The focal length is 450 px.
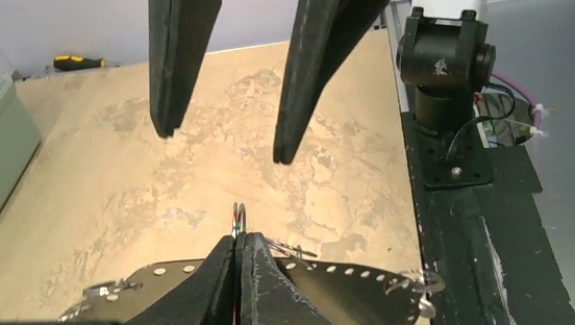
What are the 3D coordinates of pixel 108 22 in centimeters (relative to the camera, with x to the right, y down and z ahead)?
(-32.8, -25.6, 80.5)

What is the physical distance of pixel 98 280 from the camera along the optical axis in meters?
0.490

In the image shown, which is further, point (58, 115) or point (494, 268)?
point (58, 115)

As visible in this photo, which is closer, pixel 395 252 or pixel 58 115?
pixel 395 252

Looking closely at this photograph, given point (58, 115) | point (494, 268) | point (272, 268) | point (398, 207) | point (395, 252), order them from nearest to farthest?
point (272, 268) → point (494, 268) → point (395, 252) → point (398, 207) → point (58, 115)

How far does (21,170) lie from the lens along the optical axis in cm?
63.6

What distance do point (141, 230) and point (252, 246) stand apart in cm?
43.7

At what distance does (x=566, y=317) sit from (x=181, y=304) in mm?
391

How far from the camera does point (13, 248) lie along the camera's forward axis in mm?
547

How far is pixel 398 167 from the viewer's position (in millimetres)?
521

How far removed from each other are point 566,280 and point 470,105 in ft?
0.633

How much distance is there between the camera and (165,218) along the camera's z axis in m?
0.535

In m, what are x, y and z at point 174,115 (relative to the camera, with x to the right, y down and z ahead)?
(-0.030, -0.012, 0.117)

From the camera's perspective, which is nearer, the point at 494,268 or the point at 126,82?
the point at 494,268

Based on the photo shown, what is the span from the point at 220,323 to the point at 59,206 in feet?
1.899

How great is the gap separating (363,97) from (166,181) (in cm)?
28.6

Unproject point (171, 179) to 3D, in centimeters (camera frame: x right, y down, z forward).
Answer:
(-15.2, 2.3, 57.7)

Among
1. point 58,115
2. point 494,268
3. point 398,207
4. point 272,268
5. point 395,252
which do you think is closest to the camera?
point 272,268

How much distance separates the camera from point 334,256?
457 mm

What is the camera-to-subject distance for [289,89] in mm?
108

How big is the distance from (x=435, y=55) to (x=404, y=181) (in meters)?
0.145

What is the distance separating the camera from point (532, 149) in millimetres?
493

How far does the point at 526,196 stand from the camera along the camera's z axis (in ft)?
1.493
